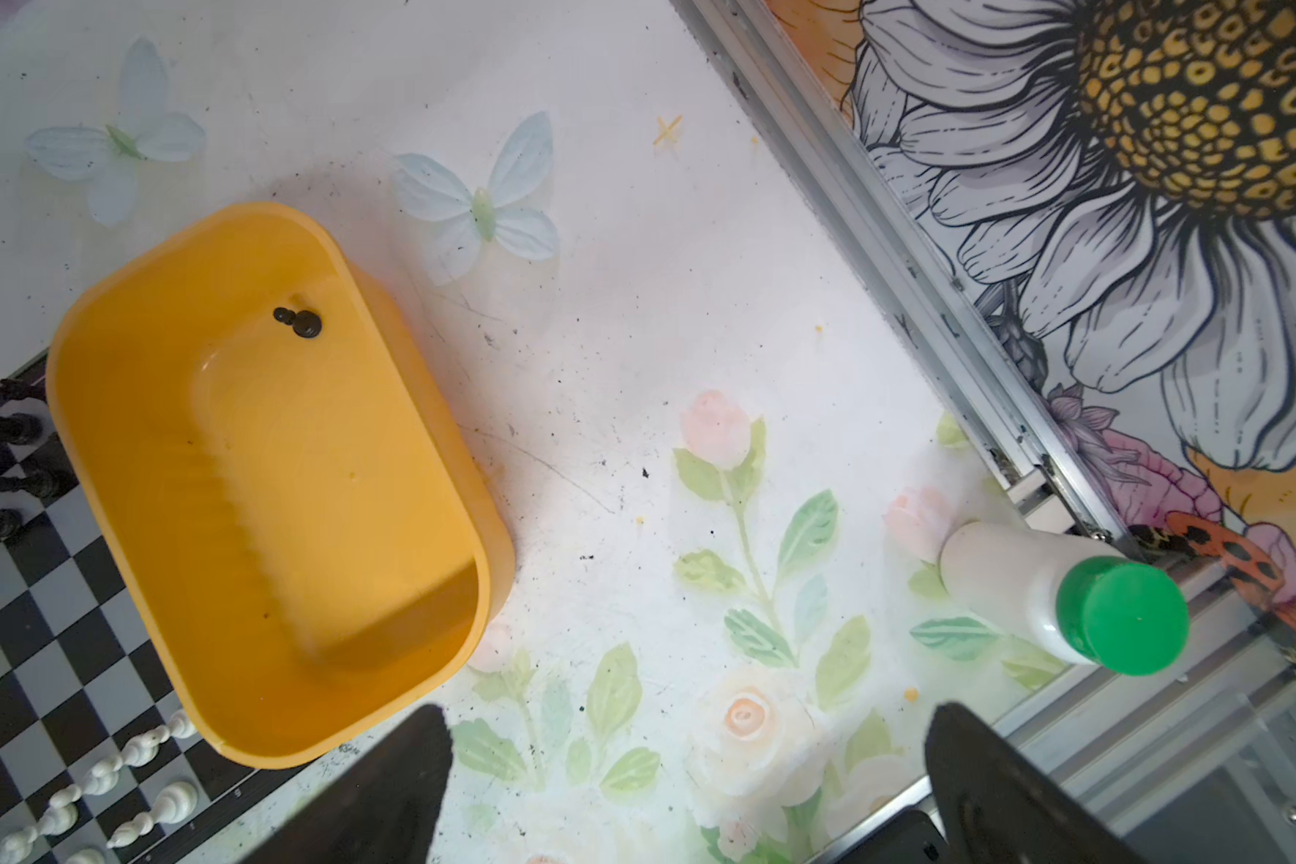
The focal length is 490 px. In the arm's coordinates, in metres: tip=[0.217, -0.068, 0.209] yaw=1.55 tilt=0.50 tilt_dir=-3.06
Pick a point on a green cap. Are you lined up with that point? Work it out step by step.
Green cap: at (1065, 603)
Where the gripper would land: (701, 548)
Offset right in the picture ≈ 0.146 m
Offset up in the picture ≈ -0.004 m
Picture right, in the arm's axes = (cos(yaw), sin(yaw)) = (cos(1.55), sin(1.55)) = (0.021, 1.000)
Picture up, in the arm's axes = (-sin(yaw), cos(yaw)) = (-1.000, 0.021)
Move = offset right · picture right + offset up · picture up = 0.146 · (0.021, 1.000) + (-0.004) · (-1.000, 0.021) = (0.007, 0.146) m
Target = tip + move = (0.217, -0.068) + (0.007, 0.146) = (0.224, 0.078) m
Length of the move = √(0.007² + 0.146²) = 0.146 m
Lined up (within 0.02 m)? 0.146 ≥ 0.02, so no
